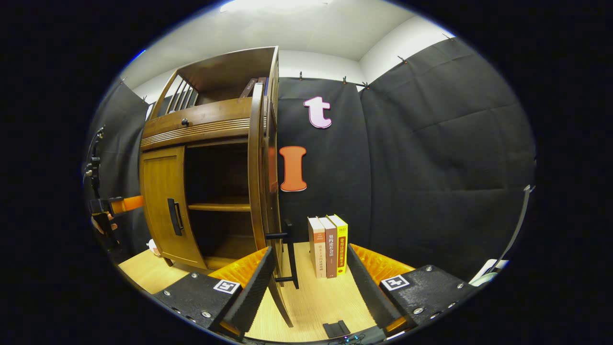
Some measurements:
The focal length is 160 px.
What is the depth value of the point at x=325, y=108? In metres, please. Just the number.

1.072

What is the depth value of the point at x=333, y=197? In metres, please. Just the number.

1.036

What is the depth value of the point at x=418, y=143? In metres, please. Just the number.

0.700

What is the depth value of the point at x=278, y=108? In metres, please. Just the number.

1.006

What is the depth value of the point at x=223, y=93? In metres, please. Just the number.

0.789

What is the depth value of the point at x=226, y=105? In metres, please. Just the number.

0.413

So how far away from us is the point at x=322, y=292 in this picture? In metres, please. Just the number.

0.436

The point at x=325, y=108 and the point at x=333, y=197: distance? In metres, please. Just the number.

0.757

